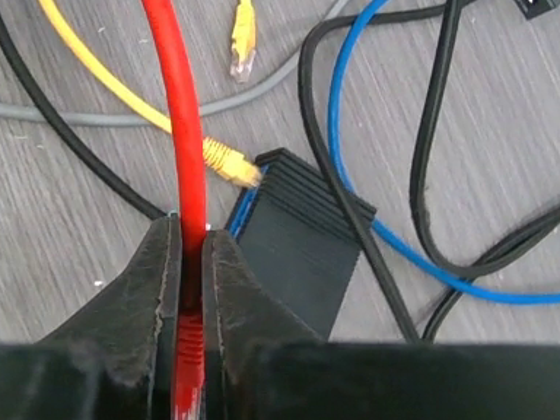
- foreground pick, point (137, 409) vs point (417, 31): point (137, 409)
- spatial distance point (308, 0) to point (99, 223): 18.7 centimetres
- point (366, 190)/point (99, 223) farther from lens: point (366, 190)
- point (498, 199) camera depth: 43.2 centimetres
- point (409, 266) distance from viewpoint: 38.8 centimetres
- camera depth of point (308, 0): 37.8 centimetres
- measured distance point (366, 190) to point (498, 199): 10.6 centimetres
